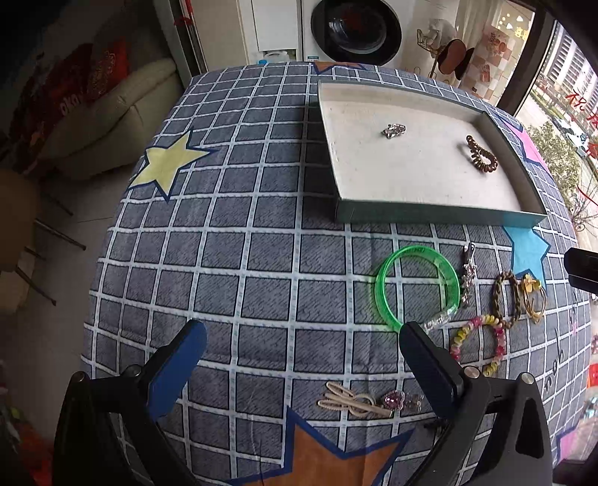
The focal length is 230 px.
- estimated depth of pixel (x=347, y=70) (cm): 31.6
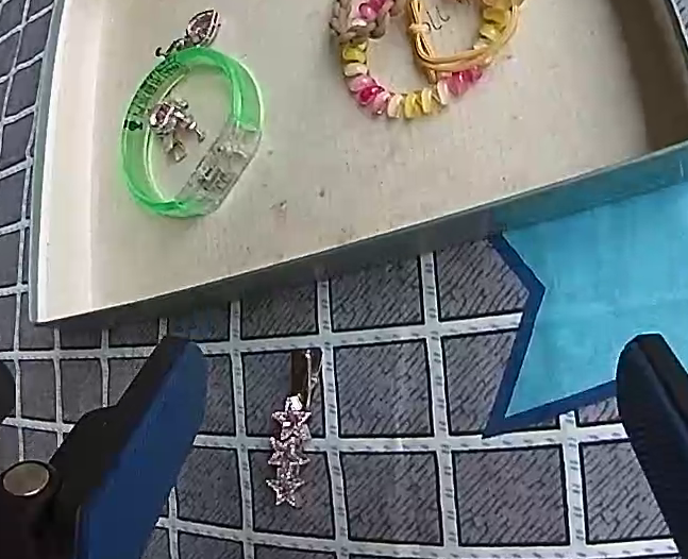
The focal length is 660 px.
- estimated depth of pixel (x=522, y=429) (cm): 20.3
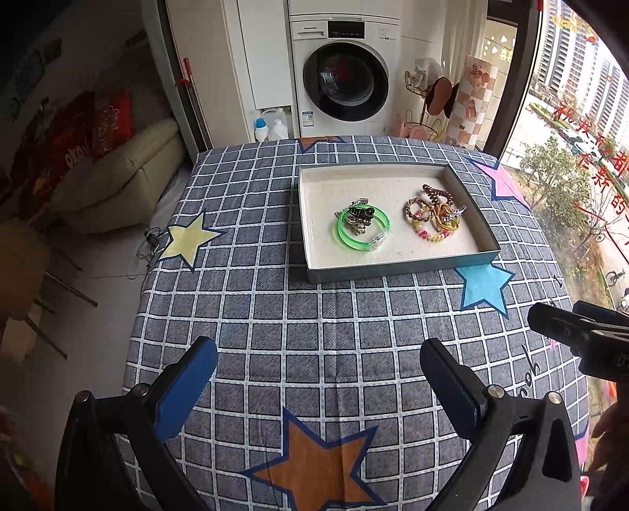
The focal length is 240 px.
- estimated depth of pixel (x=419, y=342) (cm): 26.4
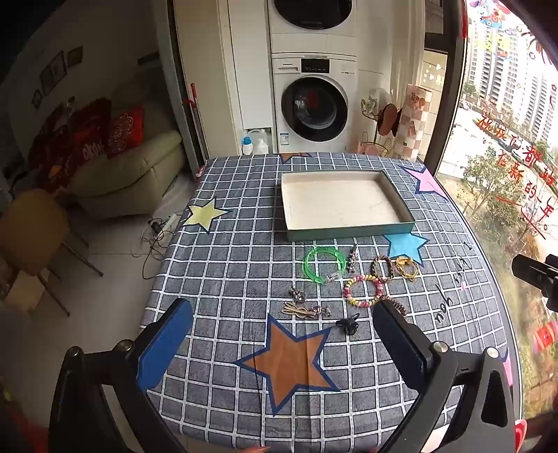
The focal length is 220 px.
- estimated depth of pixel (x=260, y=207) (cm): 51.3
